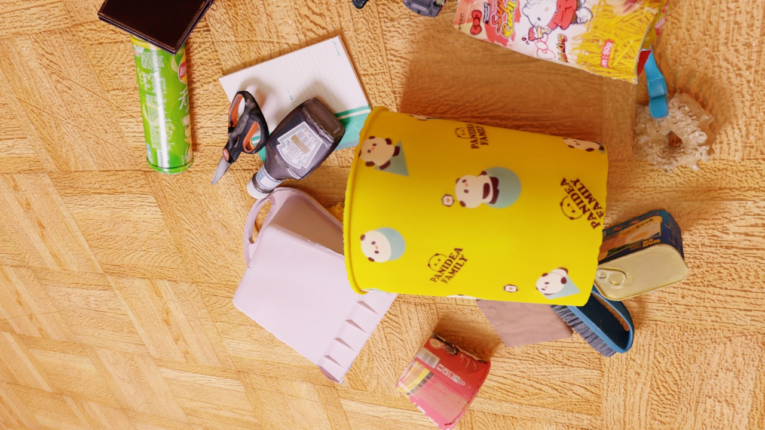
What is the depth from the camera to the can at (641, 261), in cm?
66.3
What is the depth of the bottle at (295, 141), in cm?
78.6
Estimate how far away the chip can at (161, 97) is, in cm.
81.0
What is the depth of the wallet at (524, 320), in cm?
82.5
